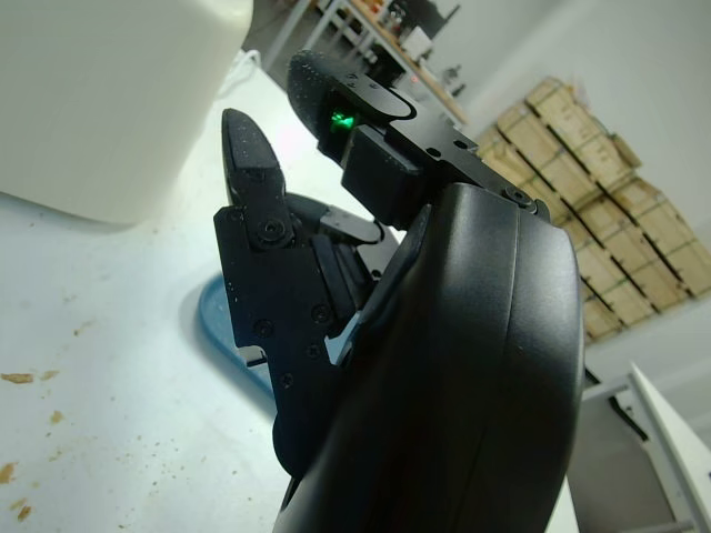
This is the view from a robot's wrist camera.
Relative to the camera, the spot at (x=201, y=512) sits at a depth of 17.7cm.
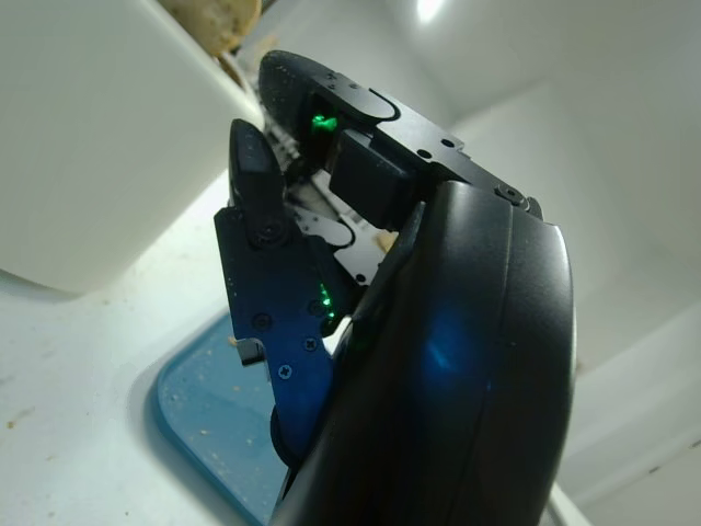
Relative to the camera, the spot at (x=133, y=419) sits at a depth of 18.8cm.
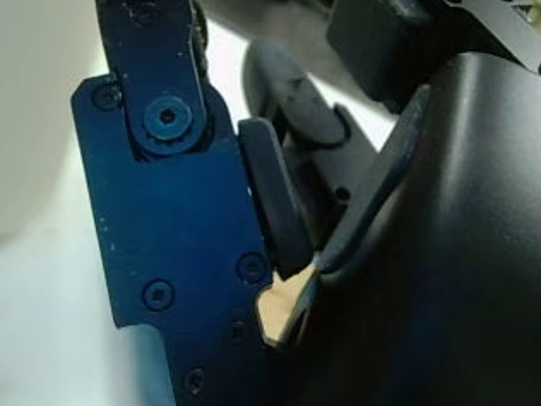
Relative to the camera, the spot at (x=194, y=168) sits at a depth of 7.5cm.
